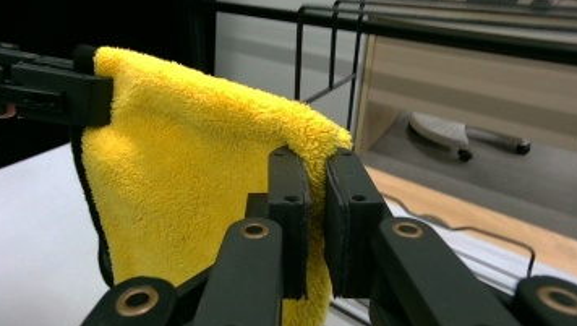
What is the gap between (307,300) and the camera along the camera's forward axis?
0.315 feet

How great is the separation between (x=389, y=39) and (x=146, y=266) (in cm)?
143.1

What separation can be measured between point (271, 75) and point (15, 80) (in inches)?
60.74

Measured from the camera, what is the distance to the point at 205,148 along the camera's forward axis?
13.4 cm

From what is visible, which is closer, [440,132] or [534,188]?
[534,188]

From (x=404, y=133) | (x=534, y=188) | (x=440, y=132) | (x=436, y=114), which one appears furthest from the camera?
(x=404, y=133)

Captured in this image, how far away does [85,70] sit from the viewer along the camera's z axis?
0.526 ft

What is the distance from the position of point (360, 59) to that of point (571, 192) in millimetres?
1068

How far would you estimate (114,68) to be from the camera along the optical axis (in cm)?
15.8

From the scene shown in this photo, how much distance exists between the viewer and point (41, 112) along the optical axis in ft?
0.499

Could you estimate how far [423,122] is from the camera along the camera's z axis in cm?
186.0

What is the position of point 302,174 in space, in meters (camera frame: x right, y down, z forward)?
(0.003, 0.003, 0.091)

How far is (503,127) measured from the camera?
4.281ft

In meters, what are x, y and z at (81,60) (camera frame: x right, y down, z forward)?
(-0.096, -0.048, 0.159)

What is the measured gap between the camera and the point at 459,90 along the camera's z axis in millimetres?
1334

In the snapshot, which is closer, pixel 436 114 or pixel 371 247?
pixel 371 247

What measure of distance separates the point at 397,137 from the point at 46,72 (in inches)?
75.74

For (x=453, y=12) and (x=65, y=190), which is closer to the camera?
(x=65, y=190)

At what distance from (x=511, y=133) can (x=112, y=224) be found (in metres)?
1.452

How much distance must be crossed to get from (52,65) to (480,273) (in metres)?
0.417

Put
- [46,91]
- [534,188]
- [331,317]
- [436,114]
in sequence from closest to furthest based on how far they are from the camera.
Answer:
[46,91], [331,317], [436,114], [534,188]

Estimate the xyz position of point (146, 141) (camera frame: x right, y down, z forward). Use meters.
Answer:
(-0.063, -0.009, 0.153)

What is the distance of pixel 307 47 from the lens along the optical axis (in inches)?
58.46
